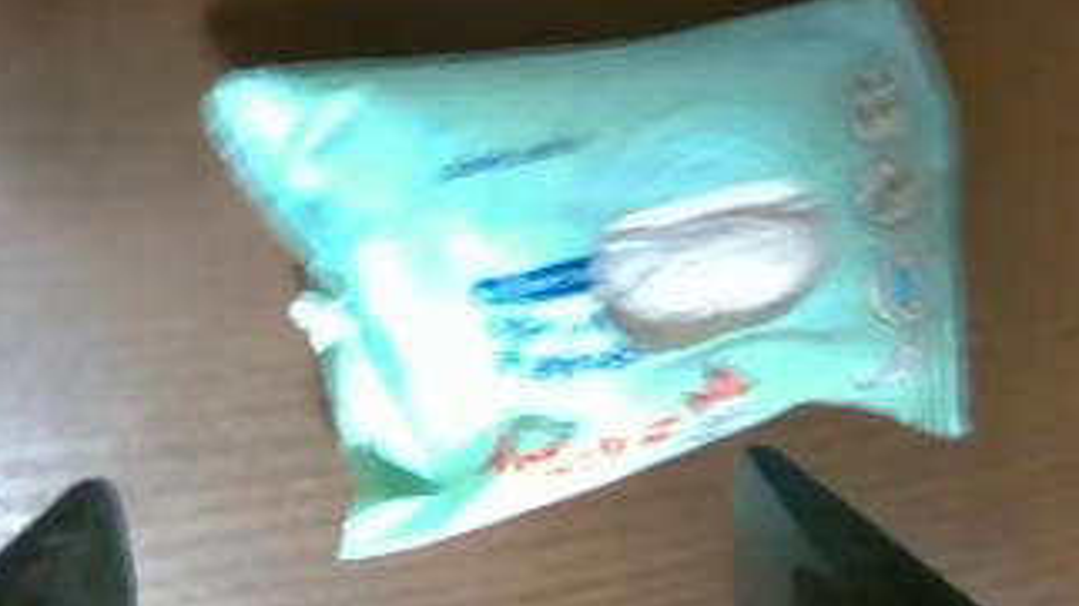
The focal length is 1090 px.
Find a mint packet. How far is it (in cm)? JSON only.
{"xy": [618, 232], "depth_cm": 15.9}
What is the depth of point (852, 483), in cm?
23.0
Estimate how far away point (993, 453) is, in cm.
24.4
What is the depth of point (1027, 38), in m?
0.224
